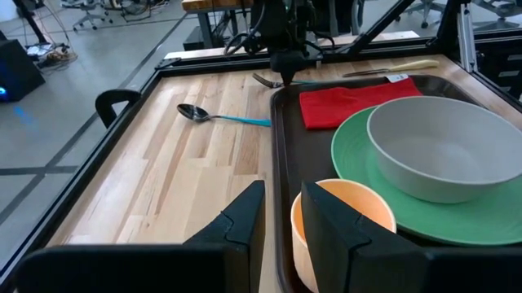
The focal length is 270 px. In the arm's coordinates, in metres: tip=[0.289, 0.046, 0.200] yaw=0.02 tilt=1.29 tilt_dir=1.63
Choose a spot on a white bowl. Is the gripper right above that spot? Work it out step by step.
White bowl: at (449, 145)
Spot straight below the gripper: below the picture
Error right in the picture ≈ 0.238 m
Error up in the picture ≈ 0.235 m
Picture right, in the arm's axes = (cos(yaw), sin(yaw)) = (cos(0.02), sin(0.02)) = (1.000, 0.020)
Picture up, in the arm's axes = (-sin(yaw), cos(yaw)) = (-0.020, 1.000)
Move = error right × picture right + error up × picture up = 0.238 × (1.000, 0.020) + 0.235 × (-0.020, 1.000) = (0.233, 0.240) m
Goal = tip + move = (0.289, 0.046) + (0.233, 0.240) = (0.522, 0.286) m
Length of the move = √(0.233² + 0.240²) = 0.334 m
Lined up (within 0.02 m)? 0.334 ≥ 0.02, so no
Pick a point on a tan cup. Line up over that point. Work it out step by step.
Tan cup: at (351, 191)
Spot straight below the gripper: below the picture
Error right in the picture ≈ 0.060 m
Error up in the picture ≈ 0.106 m
Picture right, in the arm's axes = (cos(yaw), sin(yaw)) = (cos(0.02), sin(0.02)) = (1.000, 0.020)
Picture up, in the arm's axes = (-sin(yaw), cos(yaw)) = (-0.020, 1.000)
Move = error right × picture right + error up × picture up = 0.060 × (1.000, 0.020) + 0.106 × (-0.020, 1.000) = (0.058, 0.107) m
Goal = tip + move = (0.289, 0.046) + (0.058, 0.107) = (0.347, 0.153) m
Length of the move = √(0.058² + 0.107²) = 0.122 m
Lined up before moving (within 0.02 m)? 0.122 ≥ 0.02, so no
